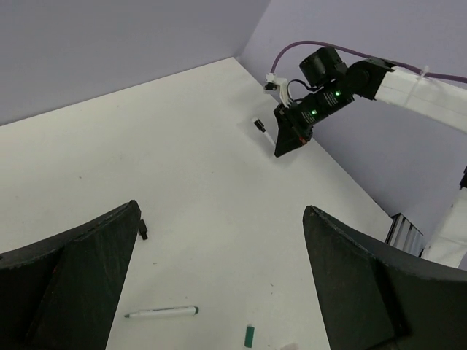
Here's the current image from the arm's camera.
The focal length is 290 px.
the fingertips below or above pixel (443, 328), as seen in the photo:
above
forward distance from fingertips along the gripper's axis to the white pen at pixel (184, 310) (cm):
4.0
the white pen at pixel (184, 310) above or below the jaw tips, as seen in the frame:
below
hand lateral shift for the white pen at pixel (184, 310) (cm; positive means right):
-7.1
